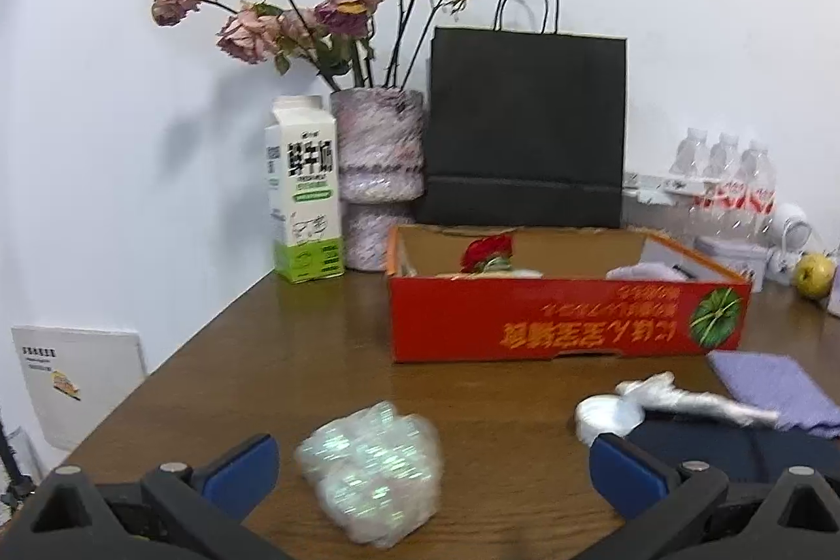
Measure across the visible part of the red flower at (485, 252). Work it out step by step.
Physical size ≈ 4.9 cm
Opposite edges: (461, 260), (512, 245)
Size in the image = √((512 - 461)² + (260 - 245)²) = 53 px
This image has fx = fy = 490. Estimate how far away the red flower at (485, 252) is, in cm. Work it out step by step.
Depth = focal length · physical size / size in the image = 490 · 4.9 / 53 = 45.3 cm
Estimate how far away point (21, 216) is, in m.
0.73
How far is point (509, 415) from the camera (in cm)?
30.8
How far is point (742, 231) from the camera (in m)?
0.65
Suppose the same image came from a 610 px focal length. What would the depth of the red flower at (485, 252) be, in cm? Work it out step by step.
Depth = focal length · physical size / size in the image = 610 · 4.9 / 53 = 56.4 cm
